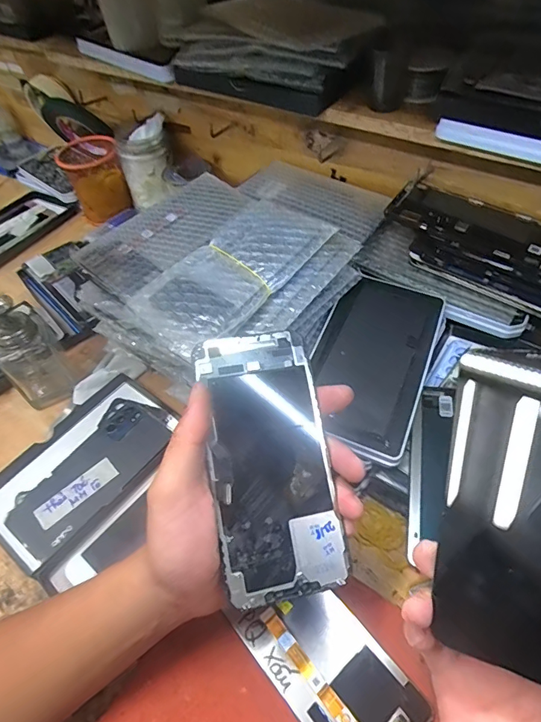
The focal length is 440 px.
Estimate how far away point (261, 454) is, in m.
0.265
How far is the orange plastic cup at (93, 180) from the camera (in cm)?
67.5
